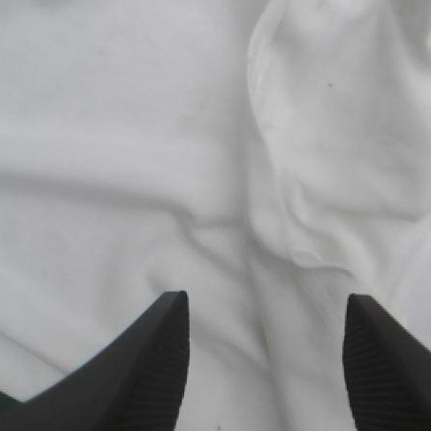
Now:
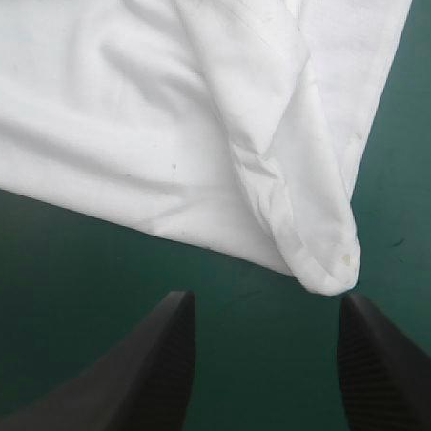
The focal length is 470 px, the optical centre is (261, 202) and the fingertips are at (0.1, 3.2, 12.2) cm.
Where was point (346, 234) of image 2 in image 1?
out of view
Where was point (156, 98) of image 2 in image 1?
[208, 347]
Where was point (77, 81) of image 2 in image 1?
[115, 307]
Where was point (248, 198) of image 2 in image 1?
out of view
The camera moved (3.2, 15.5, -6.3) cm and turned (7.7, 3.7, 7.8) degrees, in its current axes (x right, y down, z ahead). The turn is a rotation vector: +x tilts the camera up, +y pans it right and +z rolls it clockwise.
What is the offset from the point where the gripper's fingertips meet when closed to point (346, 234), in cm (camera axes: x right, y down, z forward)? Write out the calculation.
Match in image 1: out of view, so can't triangulate
Depth: about 25.2 cm
Right of the camera = (x - centre x) * depth / focal length = (346 - 261) * 25.2 / 470 = 4.6 cm
Down from the camera = (y - centre y) * depth / focal length = (234 - 202) * 25.2 / 470 = 1.7 cm
Offset = (right, down, depth) - fingertips = (4.6, 1.7, 25.2) - (0.1, 3.2, 12.2) = (4.5, -1.5, 13.0) cm
Between the fingers? no
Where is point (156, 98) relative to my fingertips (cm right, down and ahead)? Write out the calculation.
Match in image 1: (208, 347)
Lens distortion: small
Without the rotation = (208, 347) rotated by (-7.7, -3.7, -7.8) degrees = (199, 430)
Parallax in y = 430 - 98 = 332 px
Pixels from centre = 430 - 202 = 228 px
Depth = (focal length * move down - pixels from centre * move ahead) / parallax = (470 * 15.5 - 228 * (-6.3)) / 332 = (7285 - (-1436.4)) / 332 = 8721.4 / 332 = 26.3 cm
Right of the camera = (x - centre x) * depth / focal length = (156 - 261) * 26.3 / 470 = -5.9 cm
Down from the camera = (y - centre y) * depth / focal length = (98 - 202) * 26.3 / 470 = -5.8 cm
Offset = (right, down, depth) - fingertips = (-5.9, -5.8, 26.3) - (0.1, 3.2, 12.2) = (-6.0, -9.0, 14.1) cm
Between the fingers? no
